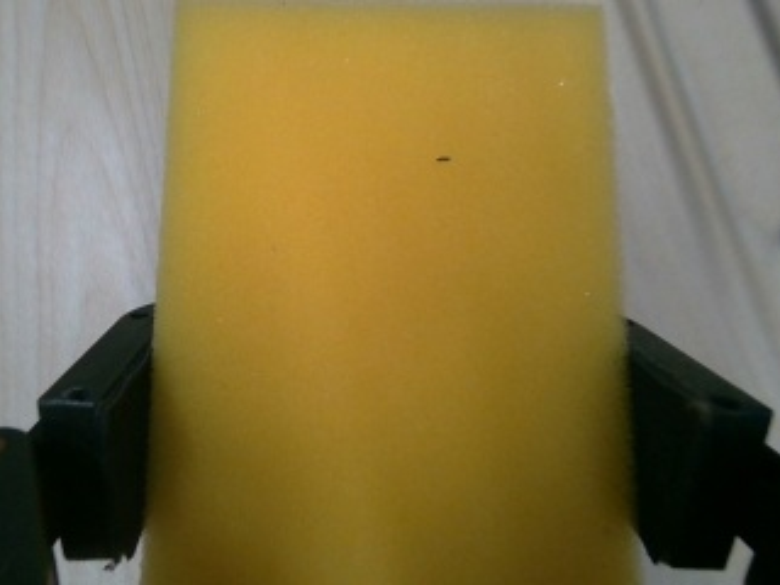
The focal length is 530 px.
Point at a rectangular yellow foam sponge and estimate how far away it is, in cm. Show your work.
Location: (388, 418)
Endpoints: (159, 293), (617, 293)
Apparent size = 617 − 159 = 458 px
Physical size ≈ 6.7 cm
Distance = focal length × physical size / apparent size = 530 × 6.7 / 458 = 7.8 cm
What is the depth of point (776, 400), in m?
0.123
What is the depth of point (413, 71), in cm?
7.9
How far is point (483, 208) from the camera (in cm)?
7.6
